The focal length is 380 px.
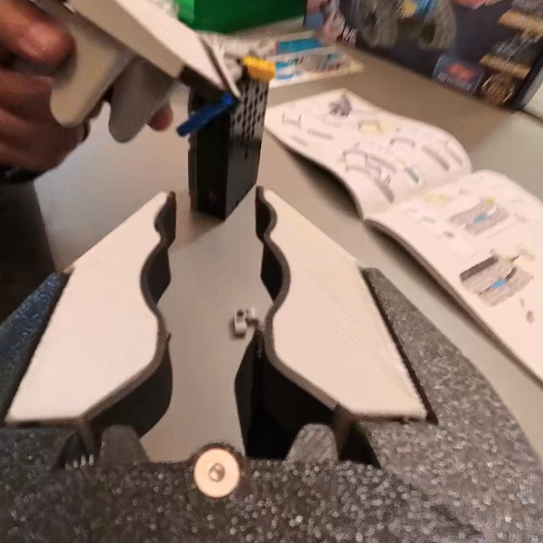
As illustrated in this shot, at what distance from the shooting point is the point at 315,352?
3.02 inches

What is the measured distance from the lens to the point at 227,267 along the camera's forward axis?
0.874 feet

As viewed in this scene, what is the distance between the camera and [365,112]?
0.41 meters

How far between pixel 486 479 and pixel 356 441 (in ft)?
0.06

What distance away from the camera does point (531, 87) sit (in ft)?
1.37

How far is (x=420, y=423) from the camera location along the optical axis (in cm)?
6.9

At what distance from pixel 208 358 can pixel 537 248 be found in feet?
0.82

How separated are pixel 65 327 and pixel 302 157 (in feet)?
1.03

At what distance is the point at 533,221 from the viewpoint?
1.031 feet

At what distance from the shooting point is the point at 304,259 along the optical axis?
99mm

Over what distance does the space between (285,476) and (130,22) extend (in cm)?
13.4

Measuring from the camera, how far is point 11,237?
0.23 m

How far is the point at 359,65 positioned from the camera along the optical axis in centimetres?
49.3

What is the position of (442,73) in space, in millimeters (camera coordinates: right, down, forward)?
(202, -243, 466)

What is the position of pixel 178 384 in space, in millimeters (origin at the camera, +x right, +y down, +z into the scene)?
(-54, 61, 213)

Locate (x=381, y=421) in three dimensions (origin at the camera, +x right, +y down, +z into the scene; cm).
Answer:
(1.7, 2.4, 6.8)
